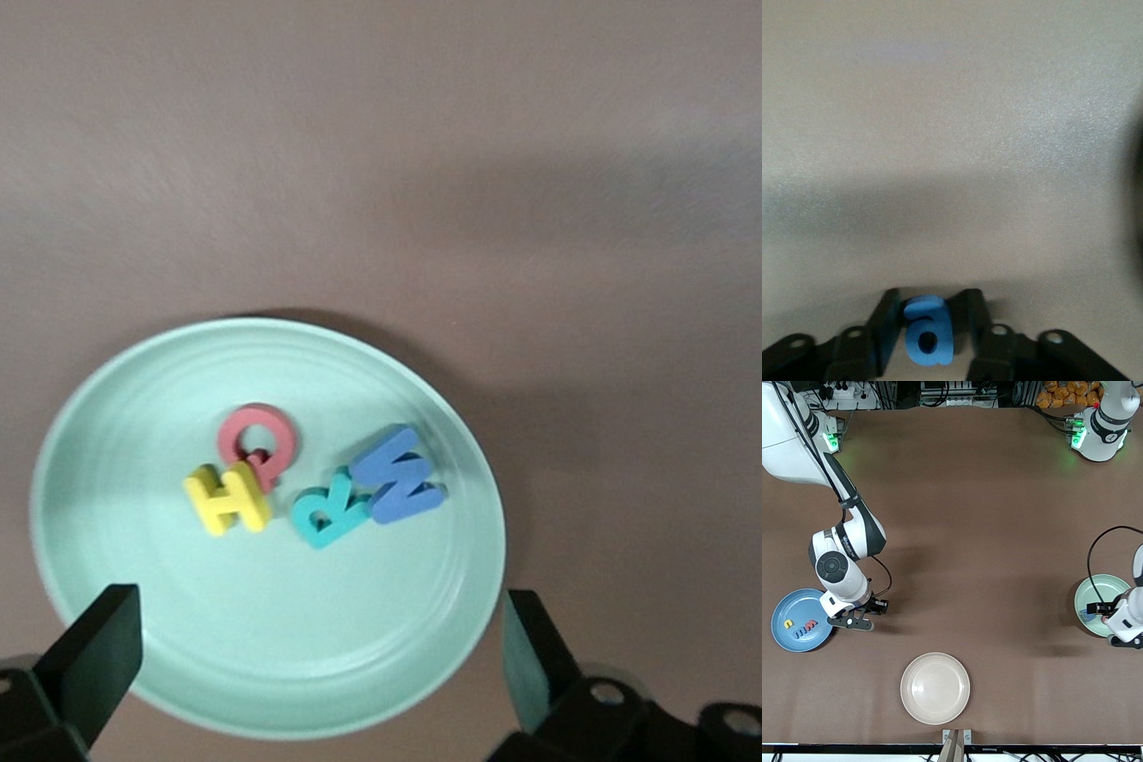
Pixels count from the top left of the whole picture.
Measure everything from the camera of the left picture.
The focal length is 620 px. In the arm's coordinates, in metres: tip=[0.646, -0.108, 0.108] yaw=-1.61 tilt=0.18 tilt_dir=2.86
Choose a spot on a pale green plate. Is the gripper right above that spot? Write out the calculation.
Pale green plate: at (230, 619)
Spot straight below the gripper: (348, 469)
Gap right in the picture ~ -0.059 m
Gap up in the picture ~ -0.080 m
Picture right, in the arm's axes = (cos(yaw), sin(yaw)) = (cos(-1.61), sin(-1.61)) = (-0.039, -0.999)
Picture up, in the arm's axes = (-sin(yaw), cos(yaw)) = (0.999, -0.039)
Move = gap right * picture right + gap up * picture up = -0.059 * (-0.039, -0.999) + (-0.080) * (0.999, -0.039) = (-0.078, 0.062) m
New position = tip + move = (0.646, -0.108) + (-0.078, 0.062) = (0.568, -0.046) m
Distance to move = sqrt((-0.078)**2 + 0.062**2) = 0.100 m
Lined up (within 0.02 m)? 0.100 >= 0.02, so no
